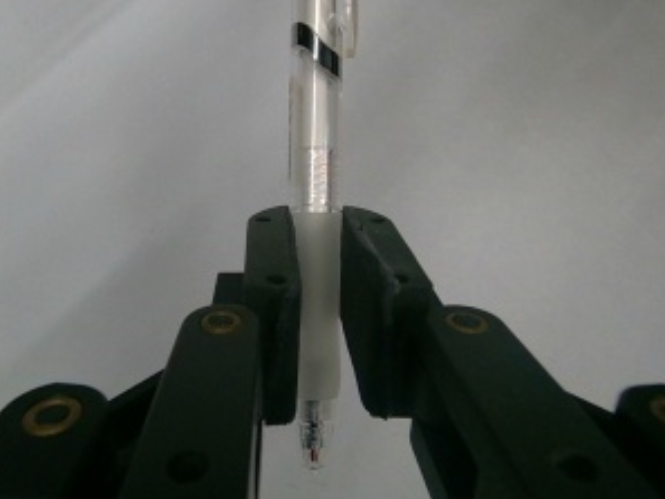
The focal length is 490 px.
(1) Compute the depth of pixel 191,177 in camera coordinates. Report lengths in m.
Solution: 0.17 m
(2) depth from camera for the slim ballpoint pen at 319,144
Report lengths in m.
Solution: 0.10 m
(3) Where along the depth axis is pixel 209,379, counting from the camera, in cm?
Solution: 6 cm
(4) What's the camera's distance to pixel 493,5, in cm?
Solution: 21 cm
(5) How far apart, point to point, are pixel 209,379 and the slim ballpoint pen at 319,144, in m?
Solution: 0.06 m
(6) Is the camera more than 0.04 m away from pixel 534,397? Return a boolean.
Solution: true
